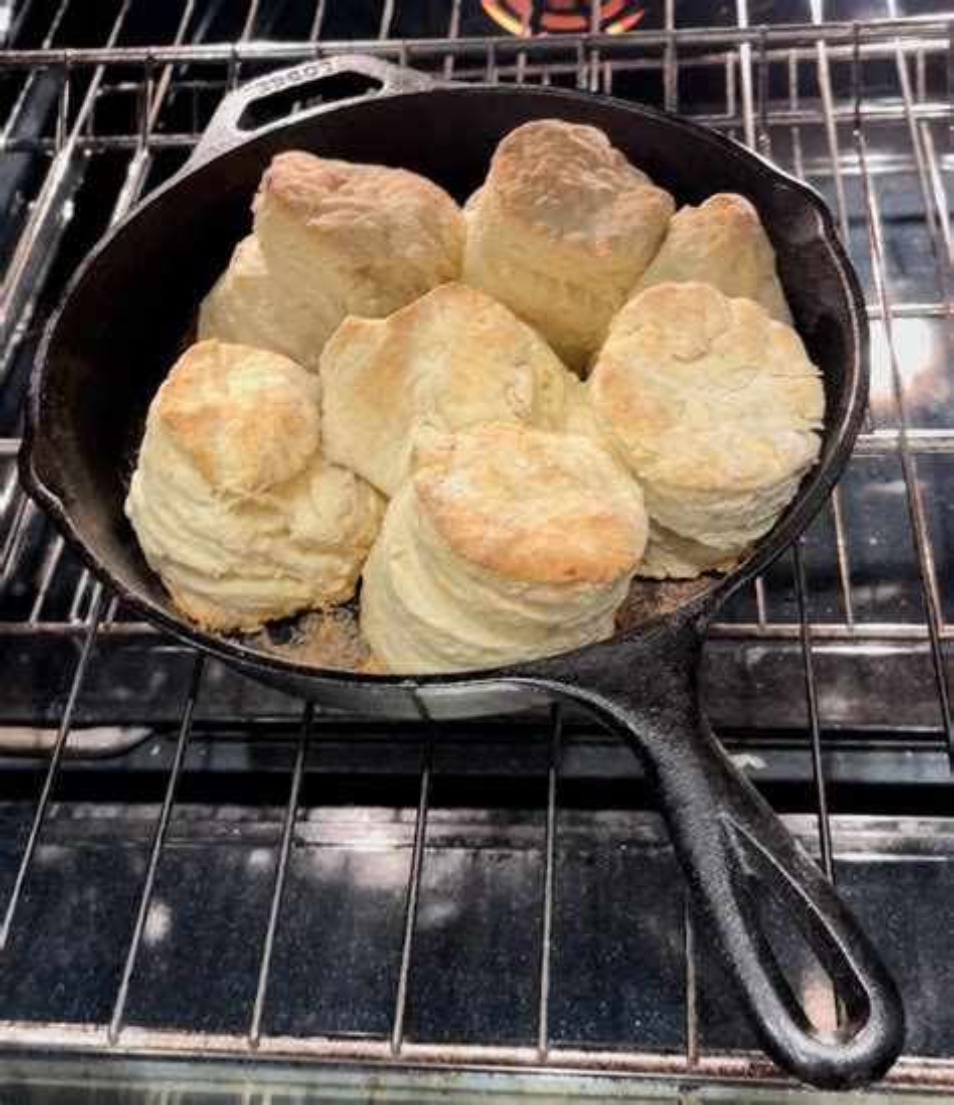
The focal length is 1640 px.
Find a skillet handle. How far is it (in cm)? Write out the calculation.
Pixel: (739, 858)
Opposite edges: (614, 641), (872, 1079)
Span in pixels = sqrt((872 - 614)^2 + (1079 - 641)^2) = 508 px
Physical span: about 12.9 cm
Distance = focal length * physical span / span in pixels = 1640 * 12.9 / 508 = 41.6 cm
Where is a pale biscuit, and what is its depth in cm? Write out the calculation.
Pixel: (707, 419)
Opposite edges: (689, 282), (725, 566)
Span in pixels = sqrt((725 - 689)^2 + (566 - 282)^2) = 286 px
Physical span: about 8.7 cm
Distance = focal length * physical span / span in pixels = 1640 * 8.7 / 286 = 49.9 cm
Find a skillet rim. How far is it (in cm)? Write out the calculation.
Pixel: (544, 663)
Opposite edges: (25, 488), (864, 367)
Span in pixels = sqrt((864 - 25)^2 + (488 - 367)^2) = 848 px
Physical span: about 24.4 cm
Distance = focal length * physical span / span in pixels = 1640 * 24.4 / 848 = 47.2 cm
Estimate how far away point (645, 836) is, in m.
0.581
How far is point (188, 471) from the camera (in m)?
0.493
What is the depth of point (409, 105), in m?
0.595
